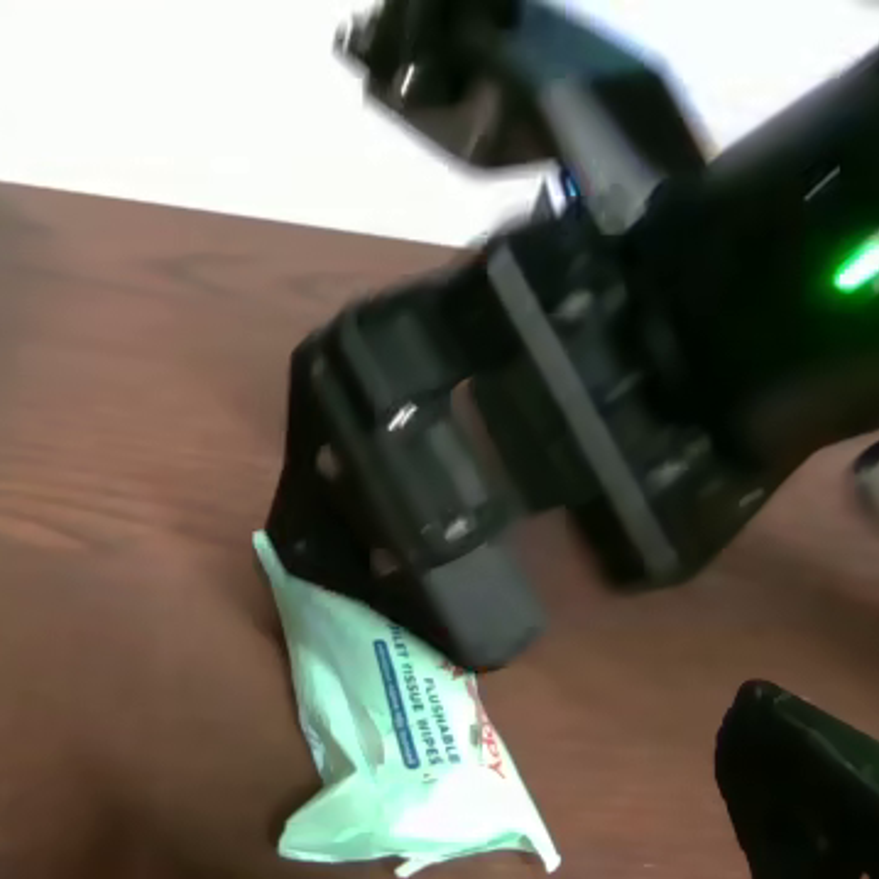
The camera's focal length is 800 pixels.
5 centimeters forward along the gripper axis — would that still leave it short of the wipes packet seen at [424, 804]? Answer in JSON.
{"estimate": true}

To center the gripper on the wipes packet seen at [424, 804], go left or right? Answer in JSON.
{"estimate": "right"}

